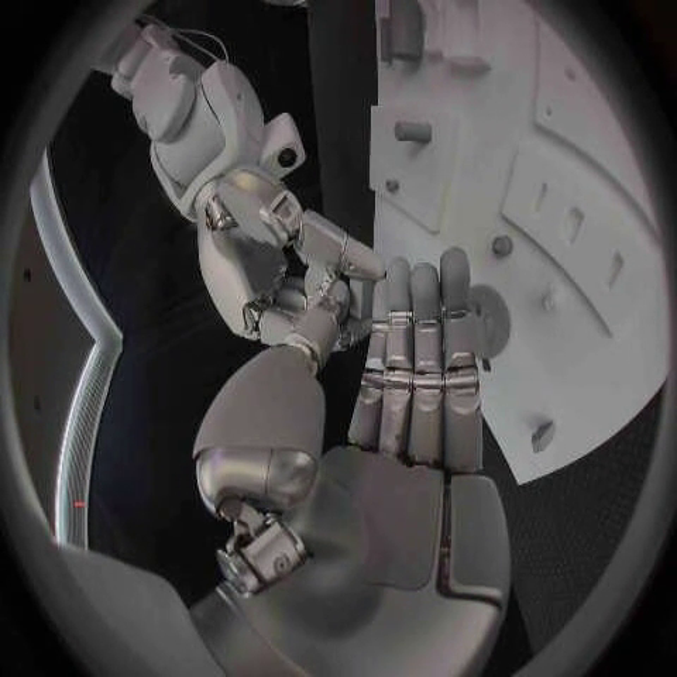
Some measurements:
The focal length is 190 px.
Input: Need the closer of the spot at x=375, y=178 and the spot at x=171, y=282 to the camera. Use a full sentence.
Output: Of the spot at x=375, y=178 and the spot at x=171, y=282, the one in front from the camera's view is the spot at x=375, y=178.
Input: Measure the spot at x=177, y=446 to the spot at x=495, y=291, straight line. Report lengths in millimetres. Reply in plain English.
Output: Straight-line distance, the spot at x=177, y=446 to the spot at x=495, y=291: 1038 millimetres.
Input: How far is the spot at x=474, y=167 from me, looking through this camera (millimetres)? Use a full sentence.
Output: In this image, the depth of the spot at x=474, y=167 is roughly 115 millimetres.
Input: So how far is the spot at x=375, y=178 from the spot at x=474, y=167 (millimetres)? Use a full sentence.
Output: The segment joining the spot at x=375, y=178 and the spot at x=474, y=167 has a length of 151 millimetres.
